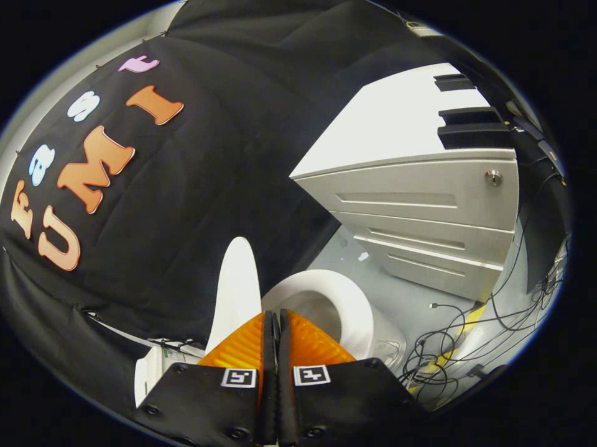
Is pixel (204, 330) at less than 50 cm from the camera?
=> No
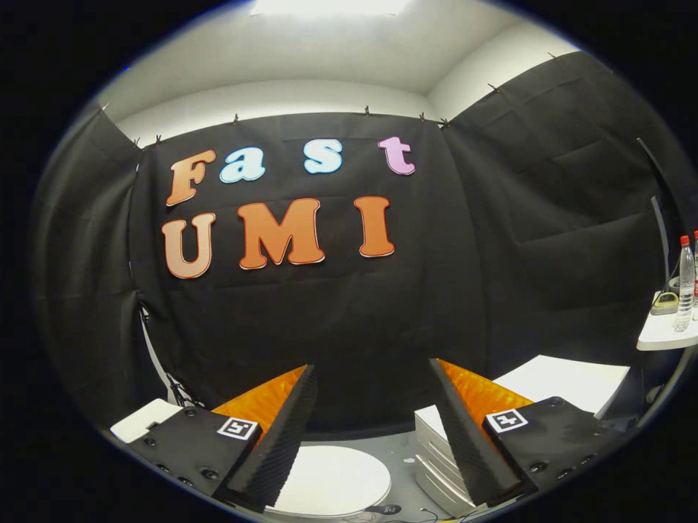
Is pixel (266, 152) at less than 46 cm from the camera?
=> No
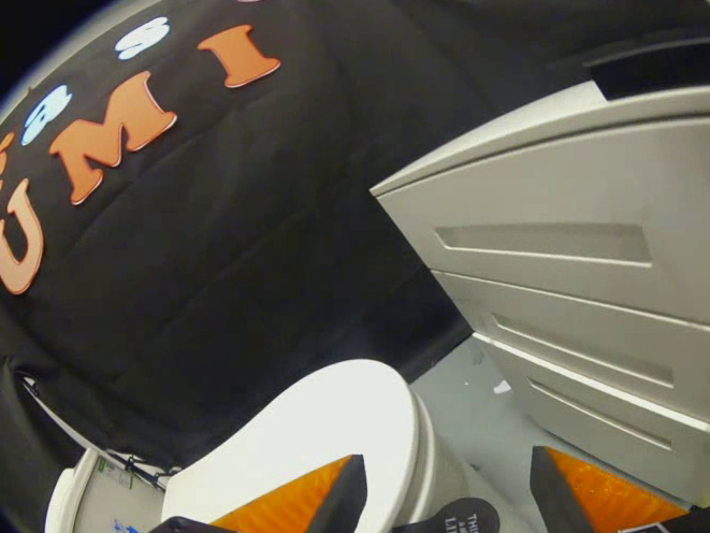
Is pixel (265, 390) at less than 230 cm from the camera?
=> Yes
